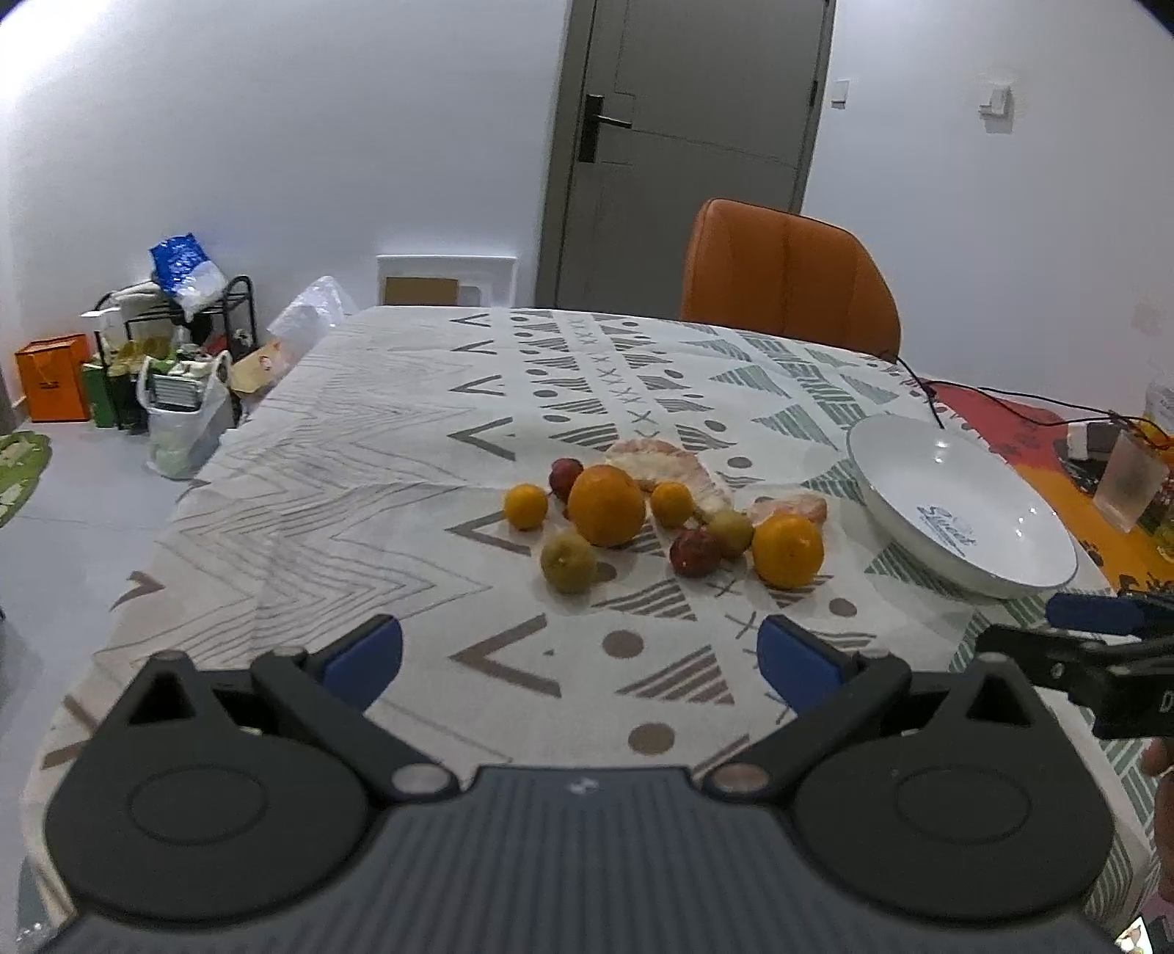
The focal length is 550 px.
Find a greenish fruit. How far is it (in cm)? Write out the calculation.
Position in the image: (567, 562)
Opposite edges: (556, 533), (581, 593)
Apparent size = √((581 - 556)² + (593 - 533)²) = 65 px
Physical size ≈ 3.0 cm
Distance from the camera = focal length · physical size / apparent size = 550 · 3.0 / 65 = 25.4 cm
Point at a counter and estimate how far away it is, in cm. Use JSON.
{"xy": [353, 470], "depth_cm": 30.5}
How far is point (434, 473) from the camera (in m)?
0.314
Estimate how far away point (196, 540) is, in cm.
23.7
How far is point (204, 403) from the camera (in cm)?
130.1
